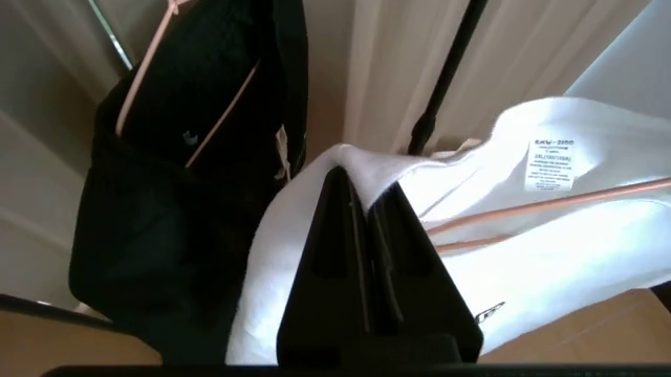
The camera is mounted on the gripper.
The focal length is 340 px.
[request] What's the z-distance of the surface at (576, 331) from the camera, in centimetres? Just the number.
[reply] 118.6
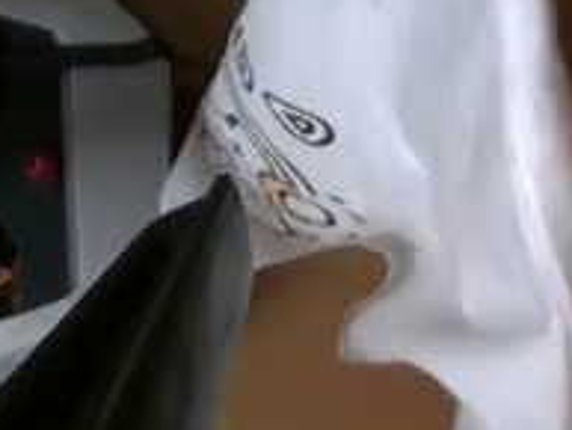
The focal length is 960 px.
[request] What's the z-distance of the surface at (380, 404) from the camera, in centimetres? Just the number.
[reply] 125.4
